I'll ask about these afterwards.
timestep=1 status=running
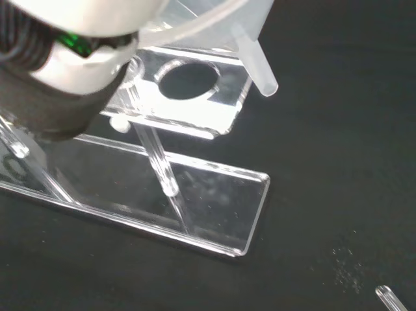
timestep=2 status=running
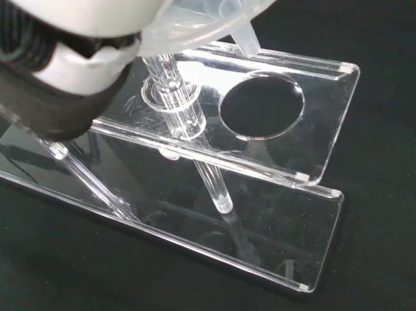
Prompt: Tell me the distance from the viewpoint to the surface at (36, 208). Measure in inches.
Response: ~17.2 inches

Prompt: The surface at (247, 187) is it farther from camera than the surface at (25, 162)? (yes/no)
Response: no

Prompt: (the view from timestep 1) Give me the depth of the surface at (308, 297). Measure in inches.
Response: ~14.0 inches

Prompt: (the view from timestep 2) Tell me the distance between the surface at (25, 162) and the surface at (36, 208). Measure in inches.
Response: ~2.8 inches

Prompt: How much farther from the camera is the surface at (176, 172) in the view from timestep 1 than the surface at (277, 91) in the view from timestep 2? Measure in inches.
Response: 9.3 inches

